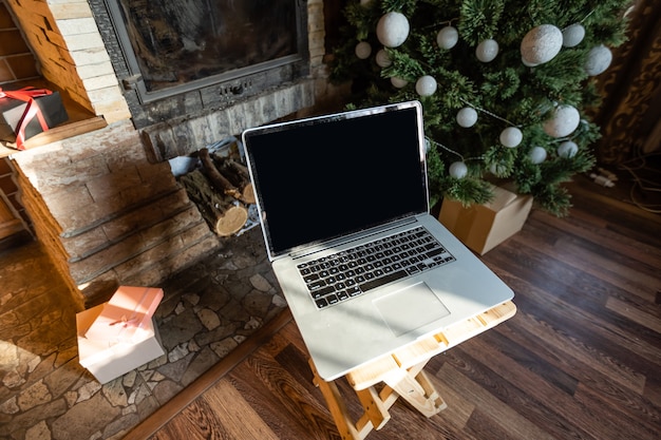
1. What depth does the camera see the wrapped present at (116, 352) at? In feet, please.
3.1
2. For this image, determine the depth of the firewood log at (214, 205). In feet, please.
4.0
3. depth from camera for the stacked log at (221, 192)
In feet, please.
4.1
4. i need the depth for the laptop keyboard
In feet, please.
2.4
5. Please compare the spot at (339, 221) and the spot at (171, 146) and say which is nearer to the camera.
spot at (339, 221)
